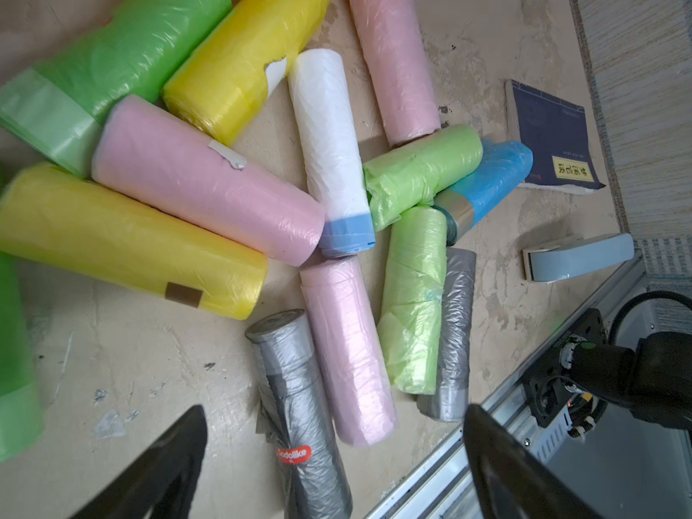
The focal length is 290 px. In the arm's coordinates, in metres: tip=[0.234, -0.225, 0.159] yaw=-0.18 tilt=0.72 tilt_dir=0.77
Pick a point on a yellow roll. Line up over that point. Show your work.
Yellow roll: at (63, 222)
Where the gripper would land: (265, 351)
Gap right in the image ≈ -0.099 m
Gap up in the image ≈ 0.068 m
Image right, in the arm's axes = (cos(yaw), sin(yaw)) = (cos(-0.18), sin(-0.18)) = (0.984, -0.179)
Image up, in the arm's axes = (-sin(yaw), cos(yaw)) = (0.179, 0.984)
Move = gap right × image right + gap up × image up = -0.099 × (0.984, -0.179) + 0.068 × (0.179, 0.984) = (-0.085, 0.085) m
New position = tip + move = (0.234, -0.225) + (-0.085, 0.085) = (0.149, -0.140) m
Length of the move = √((-0.085)² + 0.085²) = 0.120 m
Already lined up (within 0.02 m)? 0.120 ≥ 0.02, so no
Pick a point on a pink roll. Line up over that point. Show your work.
Pink roll: at (158, 161)
Where the gripper would land: (265, 351)
Gap right in the image ≈ -0.061 m
Gap up in the image ≈ 0.103 m
Image right, in the arm's axes = (cos(yaw), sin(yaw)) = (cos(-0.18), sin(-0.18)) = (0.984, -0.179)
Image up, in the arm's axes = (-sin(yaw), cos(yaw)) = (0.179, 0.984)
Move = gap right × image right + gap up × image up = -0.061 × (0.984, -0.179) + 0.103 × (0.179, 0.984) = (-0.042, 0.112) m
New position = tip + move = (0.234, -0.225) + (-0.042, 0.112) = (0.192, -0.113) m
Length of the move = √((-0.042)² + 0.112²) = 0.120 m
Already lined up (within 0.02 m)? 0.120 ≥ 0.02, so no
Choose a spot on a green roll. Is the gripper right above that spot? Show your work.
Green roll: at (406, 175)
Where the gripper would land: (265, 351)
Gap right in the image ≈ 0.107 m
Gap up in the image ≈ 0.120 m
Image right, in the arm's axes = (cos(yaw), sin(yaw)) = (cos(-0.18), sin(-0.18)) = (0.984, -0.179)
Image up, in the arm's axes = (-sin(yaw), cos(yaw)) = (0.179, 0.984)
Move = gap right × image right + gap up × image up = 0.107 × (0.984, -0.179) + 0.120 × (0.179, 0.984) = (0.127, 0.099) m
New position = tip + move = (0.234, -0.225) + (0.127, 0.099) = (0.361, -0.126) m
Length of the move = √(0.127² + 0.099²) = 0.161 m
Lined up (within 0.02 m)? 0.161 ≥ 0.02, so no
